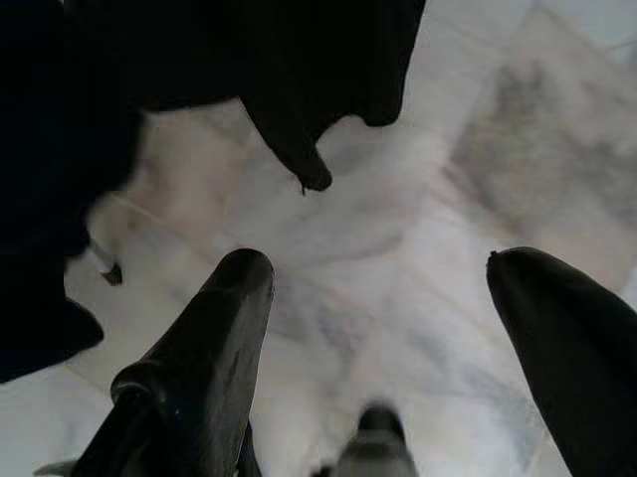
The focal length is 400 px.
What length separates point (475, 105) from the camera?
2.112 ft

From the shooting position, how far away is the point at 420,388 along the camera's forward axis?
588mm

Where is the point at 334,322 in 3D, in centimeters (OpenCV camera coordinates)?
(2.3, 13.5, 61.5)

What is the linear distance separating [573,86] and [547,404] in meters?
0.706

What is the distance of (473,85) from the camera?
650 millimetres

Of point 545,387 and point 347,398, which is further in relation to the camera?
point 347,398

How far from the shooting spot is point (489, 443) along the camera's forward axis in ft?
1.857

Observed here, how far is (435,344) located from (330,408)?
0.183 meters

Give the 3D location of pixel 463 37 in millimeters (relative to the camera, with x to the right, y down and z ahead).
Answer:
(239, -329, 666)

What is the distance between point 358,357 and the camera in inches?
23.79

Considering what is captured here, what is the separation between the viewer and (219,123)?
27.90 inches

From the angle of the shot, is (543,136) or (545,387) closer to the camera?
(545,387)

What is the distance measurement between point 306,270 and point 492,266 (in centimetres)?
53.8

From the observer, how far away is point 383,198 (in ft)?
2.088

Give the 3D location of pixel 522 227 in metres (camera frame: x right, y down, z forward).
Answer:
(0.306, -0.011, 0.605)

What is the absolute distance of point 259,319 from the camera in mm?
93

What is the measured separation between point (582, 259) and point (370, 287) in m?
0.313

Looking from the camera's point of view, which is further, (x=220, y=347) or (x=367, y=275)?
(x=367, y=275)

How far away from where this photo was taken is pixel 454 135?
2.100 ft

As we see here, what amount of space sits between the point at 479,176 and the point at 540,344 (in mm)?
592

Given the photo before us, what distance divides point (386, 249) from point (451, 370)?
0.655 feet
